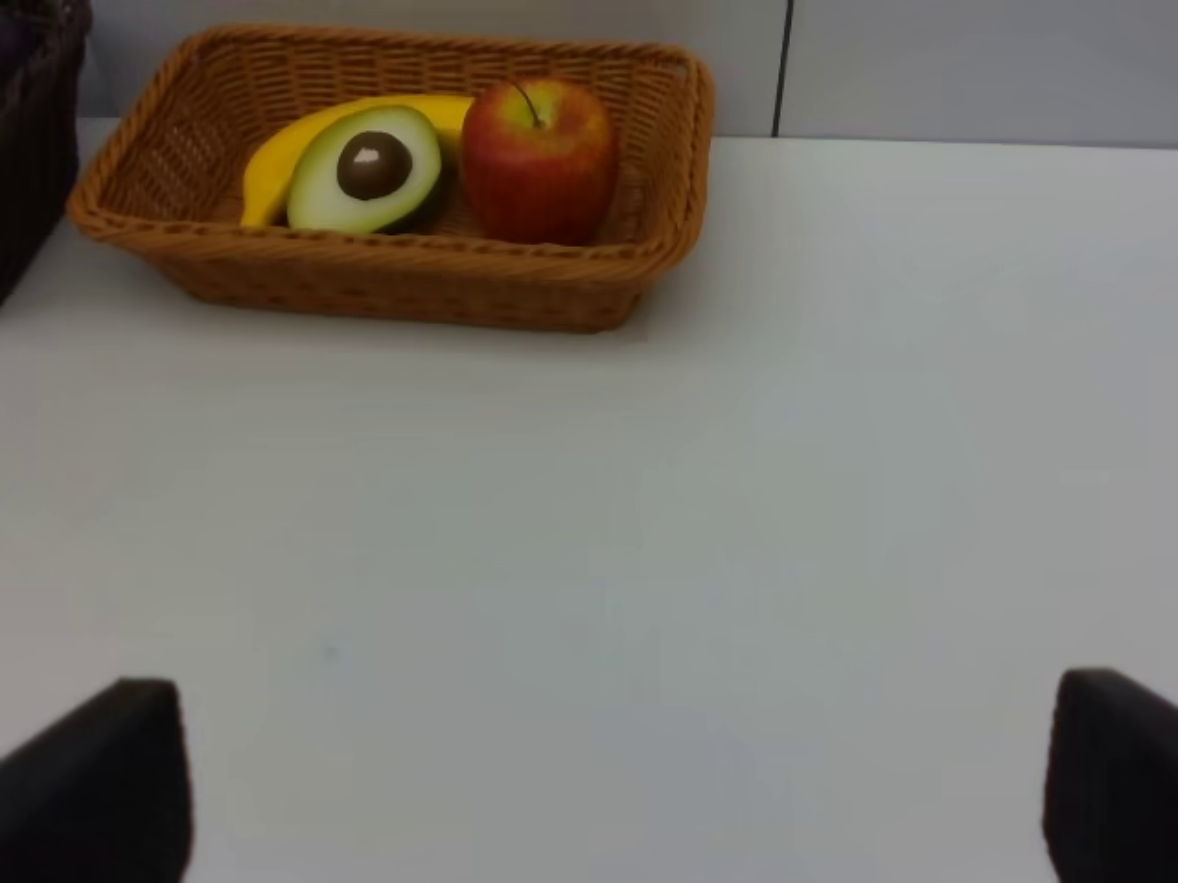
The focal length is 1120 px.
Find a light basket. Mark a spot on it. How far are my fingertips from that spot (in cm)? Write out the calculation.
Where the fingertips would meet: at (616, 723), depth ≈ 12.0 cm
Light basket: at (396, 276), depth ≈ 53.8 cm
Forward = object depth − fingertip depth = 53.8 − 12.0 = 41.8 cm
Right of the fingertips ≈ -9.7 cm
Down from the fingertips ≈ -11.0 cm
Distance = √(forward² + right² + down²) = √(41.8² + (-9.7)² + (-11.0)²) = 44.3 cm
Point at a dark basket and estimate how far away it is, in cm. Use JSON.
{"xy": [34, 129], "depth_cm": 55.8}
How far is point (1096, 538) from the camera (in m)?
0.495
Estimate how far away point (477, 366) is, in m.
0.556
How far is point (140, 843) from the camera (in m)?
0.110
